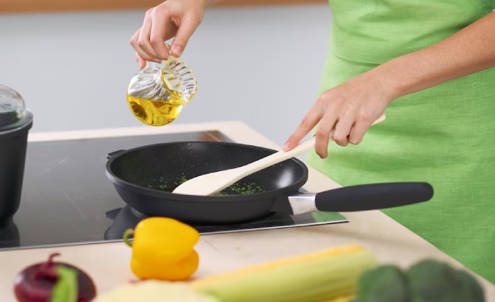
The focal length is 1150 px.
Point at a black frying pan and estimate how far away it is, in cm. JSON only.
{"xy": [242, 199], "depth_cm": 151.4}
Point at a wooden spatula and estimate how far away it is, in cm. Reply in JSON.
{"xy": [243, 171], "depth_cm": 163.1}
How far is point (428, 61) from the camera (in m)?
1.726
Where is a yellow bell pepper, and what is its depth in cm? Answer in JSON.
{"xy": [163, 249], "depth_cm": 135.5}
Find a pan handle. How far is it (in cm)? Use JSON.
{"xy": [363, 198], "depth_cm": 151.4}
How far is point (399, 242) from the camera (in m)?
1.551
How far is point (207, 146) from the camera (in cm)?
181.5
